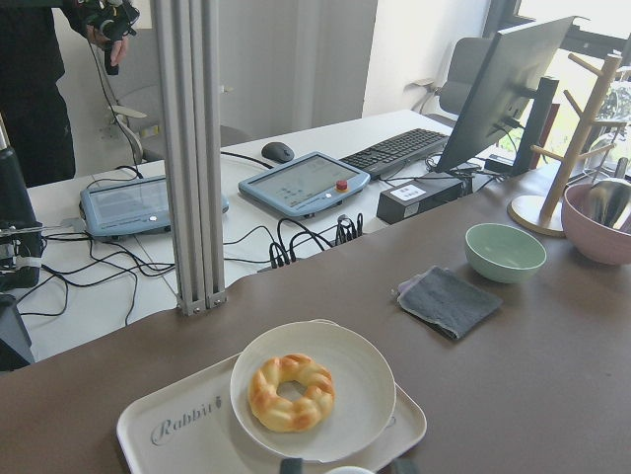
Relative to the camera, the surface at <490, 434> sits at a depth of 56.3 centimeters.
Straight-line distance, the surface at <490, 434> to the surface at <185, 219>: 46.3 centimeters.
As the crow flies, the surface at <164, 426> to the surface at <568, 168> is 88.7 centimeters.
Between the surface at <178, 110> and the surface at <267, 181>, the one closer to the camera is the surface at <178, 110>.
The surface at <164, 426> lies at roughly 52.6 centimeters from the camera.
